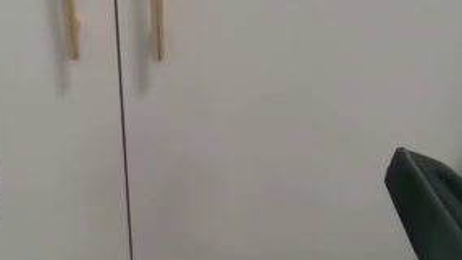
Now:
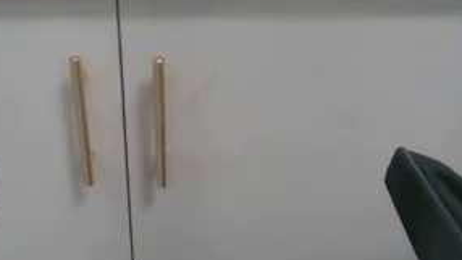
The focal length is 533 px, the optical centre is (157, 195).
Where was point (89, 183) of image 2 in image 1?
[74, 57]
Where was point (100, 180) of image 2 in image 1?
[87, 54]
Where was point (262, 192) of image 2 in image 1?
[272, 73]
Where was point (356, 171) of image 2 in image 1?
[380, 44]
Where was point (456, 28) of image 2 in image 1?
out of view
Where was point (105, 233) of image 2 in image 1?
[94, 127]
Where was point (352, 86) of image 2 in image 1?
out of view
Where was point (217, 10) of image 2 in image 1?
out of view
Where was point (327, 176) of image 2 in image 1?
[346, 51]
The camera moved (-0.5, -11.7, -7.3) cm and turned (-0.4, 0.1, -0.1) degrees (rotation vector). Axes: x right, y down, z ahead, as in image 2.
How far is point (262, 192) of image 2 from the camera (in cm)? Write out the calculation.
Same point in image 1: (272, 73)
Lens distortion: small
Corrected for the turn = (272, 73) rotated by (0.4, -0.1, 0.1) degrees = (271, 69)
Disparity in y = 69 - 192 = -123 px
Pixels from centre = 69 - 195 = -126 px
Depth = (focal length * move down - pixels from centre * move ahead) / disparity = (533 * (-11.7) - (-126) * (-7.3)) / (-123) = (-6236.1 - 919.8) / (-123) = -7155.9 / (-123) = 58.2 cm
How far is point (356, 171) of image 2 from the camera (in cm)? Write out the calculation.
Same point in image 1: (380, 44)
Lens distortion: small
Corrected for the turn = (380, 44) rotated by (0.4, -0.1, 0.1) degrees = (380, 40)
Disparity in y = 40 - 171 = -131 px
Pixels from centre = 40 - 195 = -155 px
Depth = (focal length * move down - pixels from centre * move ahead) / disparity = (533 * (-11.7) - (-155) * (-7.3)) / (-131) = (-6236.1 - 1131.5) / (-131) = -7367.6 / (-131) = 56.2 cm
